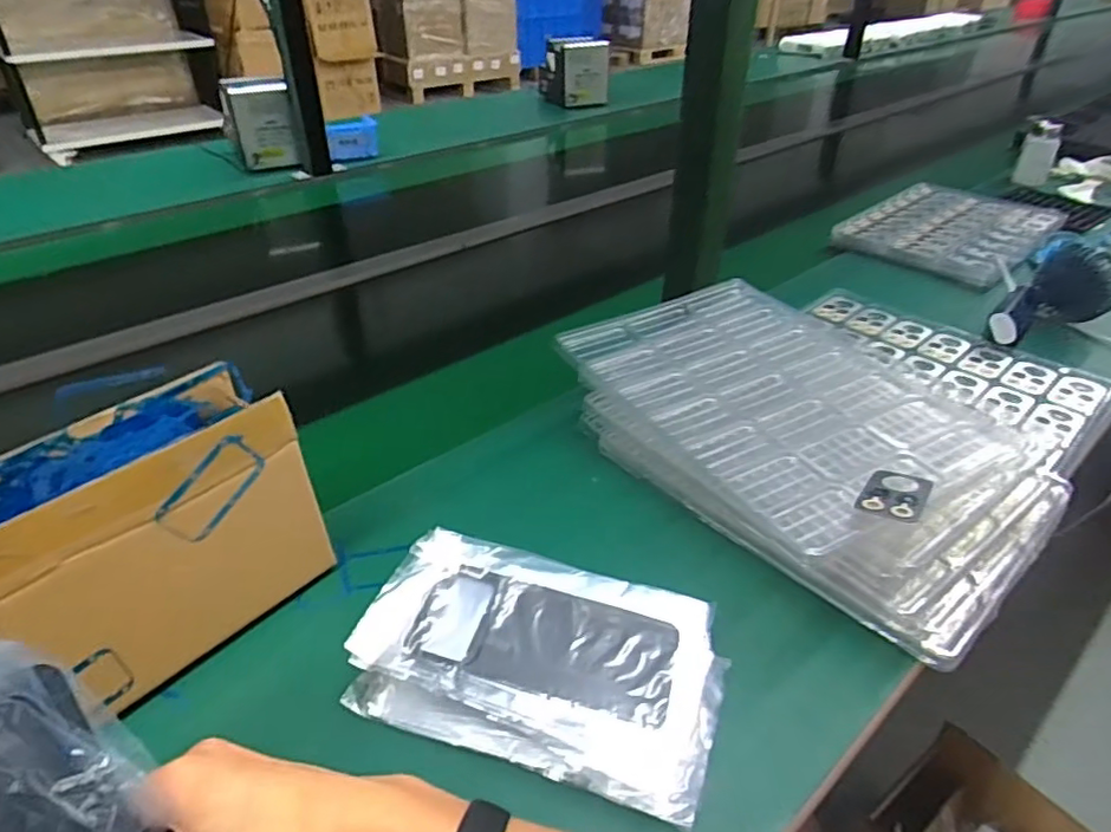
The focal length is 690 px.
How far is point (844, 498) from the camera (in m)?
0.540
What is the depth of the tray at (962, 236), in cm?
100.1
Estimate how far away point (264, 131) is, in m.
1.250
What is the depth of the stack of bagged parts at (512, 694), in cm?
42.4
